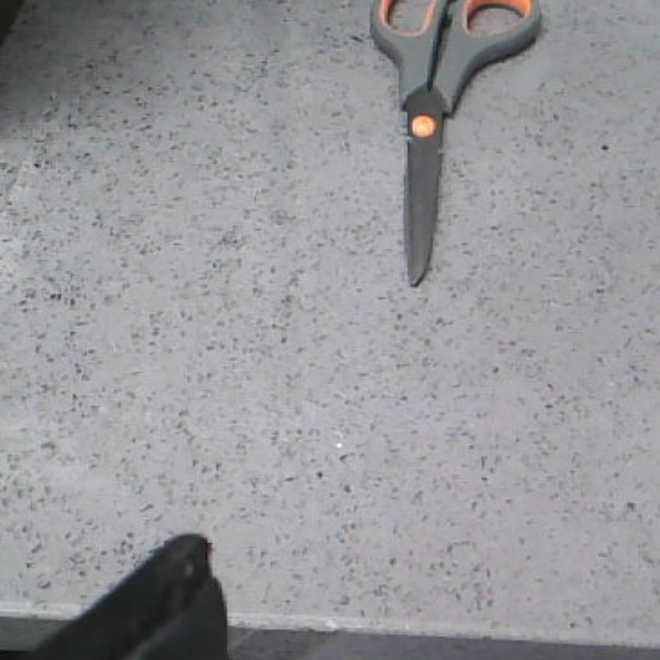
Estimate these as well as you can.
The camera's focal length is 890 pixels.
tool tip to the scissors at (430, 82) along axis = 0.311 m
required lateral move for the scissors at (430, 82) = Left
